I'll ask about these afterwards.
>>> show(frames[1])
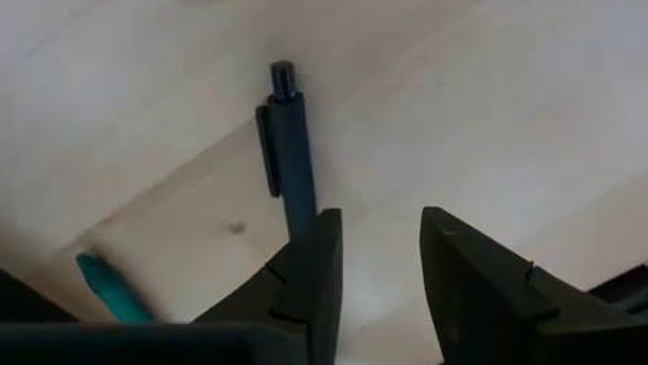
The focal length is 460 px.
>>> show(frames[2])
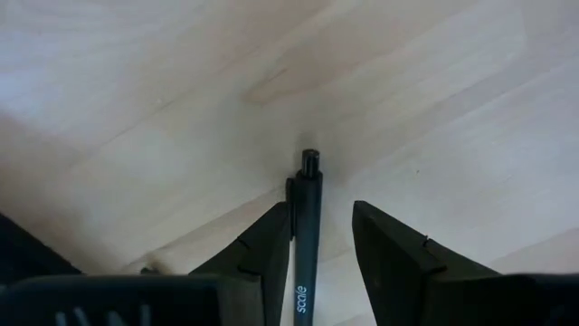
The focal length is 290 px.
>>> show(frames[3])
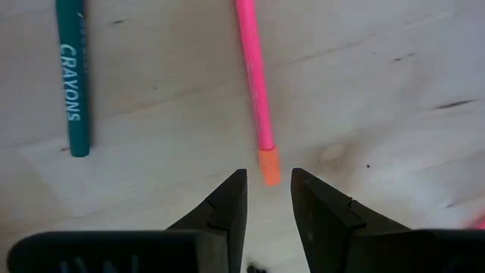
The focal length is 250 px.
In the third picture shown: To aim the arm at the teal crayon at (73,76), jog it 80 millimeters to the left and 46 millimeters up.
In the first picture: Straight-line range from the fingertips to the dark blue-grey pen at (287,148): 40 millimeters.
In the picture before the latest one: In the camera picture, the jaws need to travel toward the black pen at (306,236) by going down.
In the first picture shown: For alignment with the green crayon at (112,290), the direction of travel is left.
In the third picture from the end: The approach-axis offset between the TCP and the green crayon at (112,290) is 31 millimeters.
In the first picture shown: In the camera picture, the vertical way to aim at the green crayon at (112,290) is down.
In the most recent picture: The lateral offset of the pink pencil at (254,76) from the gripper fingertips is 6 millimeters to the left.
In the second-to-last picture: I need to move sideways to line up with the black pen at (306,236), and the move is 4 millimeters to the left.
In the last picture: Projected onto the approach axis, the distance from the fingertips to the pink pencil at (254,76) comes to 22 millimeters.
